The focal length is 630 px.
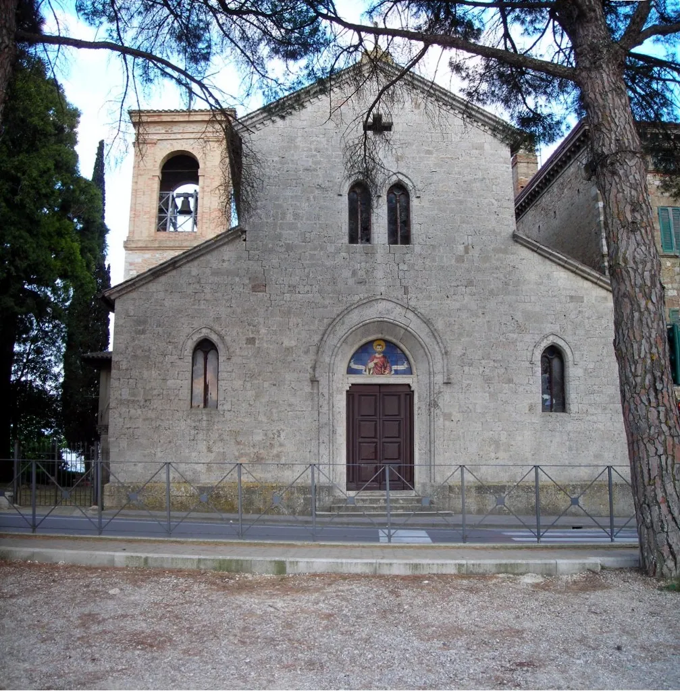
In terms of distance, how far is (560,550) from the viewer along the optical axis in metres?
8.70

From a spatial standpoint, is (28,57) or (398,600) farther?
(28,57)

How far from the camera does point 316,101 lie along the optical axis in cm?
1429

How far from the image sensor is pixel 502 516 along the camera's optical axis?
12555 millimetres

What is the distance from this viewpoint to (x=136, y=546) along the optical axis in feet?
28.3

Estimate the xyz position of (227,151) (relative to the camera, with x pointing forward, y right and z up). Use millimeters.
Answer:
(10156, -1803, 3122)

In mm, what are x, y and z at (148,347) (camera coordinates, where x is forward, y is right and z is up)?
(13117, -3969, -35)

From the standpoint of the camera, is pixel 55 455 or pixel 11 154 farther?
pixel 11 154

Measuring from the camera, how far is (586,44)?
8.29 m

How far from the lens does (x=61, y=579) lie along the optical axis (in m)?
7.30

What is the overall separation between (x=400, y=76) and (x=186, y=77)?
304 cm

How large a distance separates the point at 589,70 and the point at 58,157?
1699 cm

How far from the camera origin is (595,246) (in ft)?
52.5

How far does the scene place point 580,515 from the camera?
505 inches

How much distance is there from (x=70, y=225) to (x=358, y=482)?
1340 centimetres

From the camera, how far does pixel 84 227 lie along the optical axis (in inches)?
912

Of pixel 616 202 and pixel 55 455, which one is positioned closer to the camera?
pixel 616 202

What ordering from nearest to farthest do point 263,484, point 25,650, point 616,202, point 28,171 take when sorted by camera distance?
point 25,650
point 616,202
point 263,484
point 28,171

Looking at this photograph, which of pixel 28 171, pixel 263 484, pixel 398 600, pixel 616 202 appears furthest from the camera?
pixel 28 171

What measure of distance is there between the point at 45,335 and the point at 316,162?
14440mm

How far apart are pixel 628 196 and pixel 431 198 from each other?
647 cm

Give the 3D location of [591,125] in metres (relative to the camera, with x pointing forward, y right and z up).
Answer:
(8.28, 3.29, 2.88)

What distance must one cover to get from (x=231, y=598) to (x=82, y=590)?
1.69 meters
